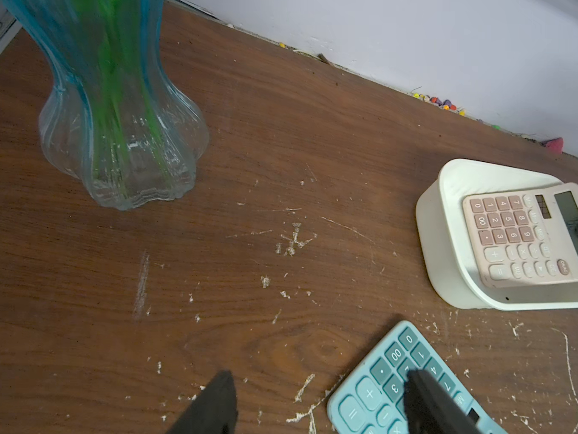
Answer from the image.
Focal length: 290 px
Q: For the fingers to point straight at the teal calculator @ (x=366, y=407), how much horizontal and vertical travel is needed?
1. left: 4.2 cm, down: 15.4 cm
2. right: 4.2 cm, up: 15.4 cm
3. right: 4.2 cm, down: 15.4 cm
4. left: 4.2 cm, up: 15.4 cm
A: 3. right: 4.2 cm, down: 15.4 cm
Q: What's the sideways correction so the jaws line up with the white storage box @ (x=466, y=177)?
1. left: 18.7 cm
2. right: 18.7 cm
A: 2. right: 18.7 cm
Q: Robot, how far forward along the tool axis is the white storage box @ (x=466, y=177) from your fingertips?
1. 17.9 cm
2. 28.4 cm
3. 45.1 cm
A: 2. 28.4 cm
Q: How far does the TCP still need to travel forward to reach the level of the teal calculator @ (x=366, y=407)?
1. 3.0 cm
2. 15.4 cm
3. 5.2 cm
4. 8.9 cm
A: 4. 8.9 cm
